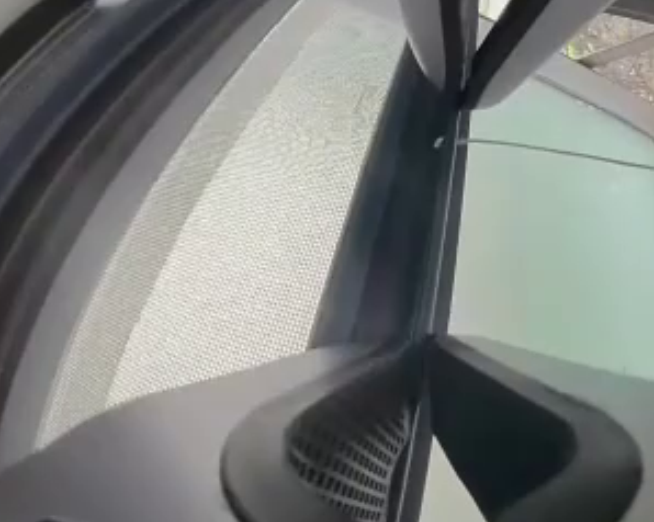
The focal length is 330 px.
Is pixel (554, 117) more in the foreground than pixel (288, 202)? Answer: nope
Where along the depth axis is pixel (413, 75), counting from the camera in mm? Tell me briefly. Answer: In camera coordinates, pixel (413, 75) has a depth of 132 millimetres.
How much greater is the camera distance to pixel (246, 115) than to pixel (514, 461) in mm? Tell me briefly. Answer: Subtracting the depth of pixel (514, 461) from that of pixel (246, 115) gives 267 millimetres.
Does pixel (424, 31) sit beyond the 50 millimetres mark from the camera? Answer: yep
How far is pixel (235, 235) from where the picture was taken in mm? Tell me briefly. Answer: Looking through the camera, pixel (235, 235) is about 301 millimetres away.
